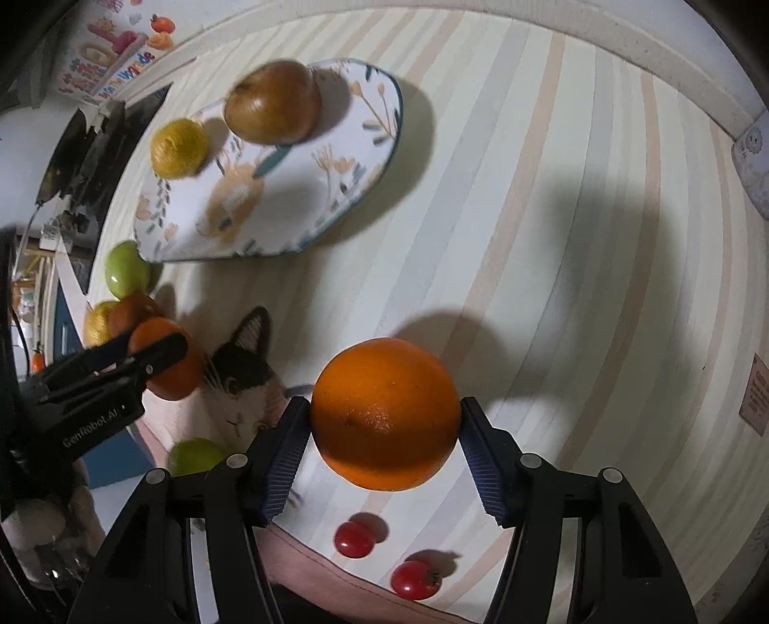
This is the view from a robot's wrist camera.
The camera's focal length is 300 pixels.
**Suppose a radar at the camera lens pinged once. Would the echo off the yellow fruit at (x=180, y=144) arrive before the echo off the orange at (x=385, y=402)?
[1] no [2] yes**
1

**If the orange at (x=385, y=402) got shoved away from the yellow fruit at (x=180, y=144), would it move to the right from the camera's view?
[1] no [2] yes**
2

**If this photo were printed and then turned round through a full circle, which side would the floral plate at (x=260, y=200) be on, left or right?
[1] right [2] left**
2

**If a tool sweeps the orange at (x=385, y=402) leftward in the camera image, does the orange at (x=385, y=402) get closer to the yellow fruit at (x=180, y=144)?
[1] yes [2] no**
1

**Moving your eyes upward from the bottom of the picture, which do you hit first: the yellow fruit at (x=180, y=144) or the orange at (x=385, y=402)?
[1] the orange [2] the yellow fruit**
1

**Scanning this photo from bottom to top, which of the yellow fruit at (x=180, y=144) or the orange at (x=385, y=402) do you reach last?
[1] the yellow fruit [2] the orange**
1

